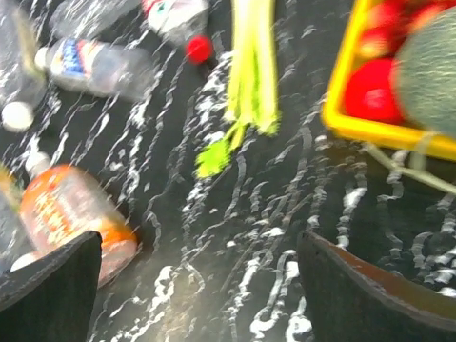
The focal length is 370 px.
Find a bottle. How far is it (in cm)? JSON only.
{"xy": [64, 204], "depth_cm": 45.3}
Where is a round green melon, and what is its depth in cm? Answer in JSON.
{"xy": [449, 77], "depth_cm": 29.0}
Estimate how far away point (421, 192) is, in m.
0.416
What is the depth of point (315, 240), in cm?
13.0
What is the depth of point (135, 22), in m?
0.606
